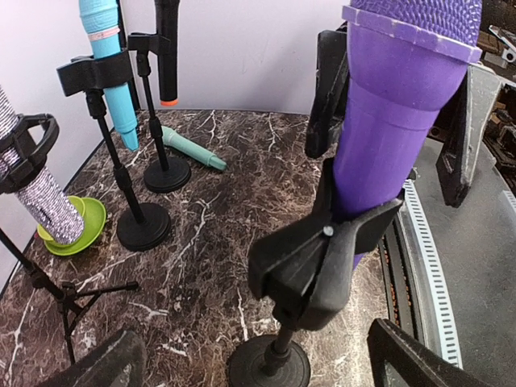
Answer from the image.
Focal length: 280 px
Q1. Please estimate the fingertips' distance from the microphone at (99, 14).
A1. 32.7 cm.

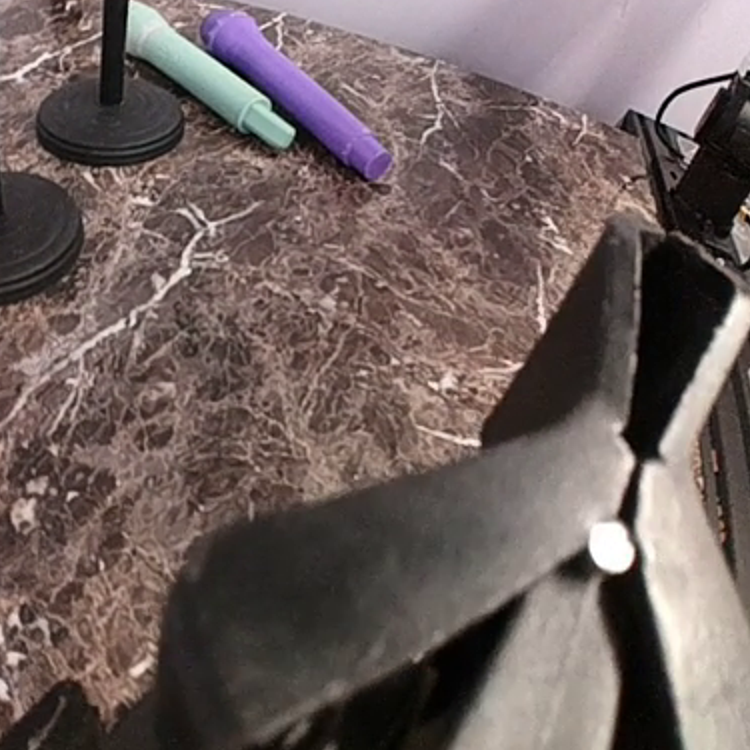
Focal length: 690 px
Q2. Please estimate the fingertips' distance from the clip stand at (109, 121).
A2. 43.0 cm.

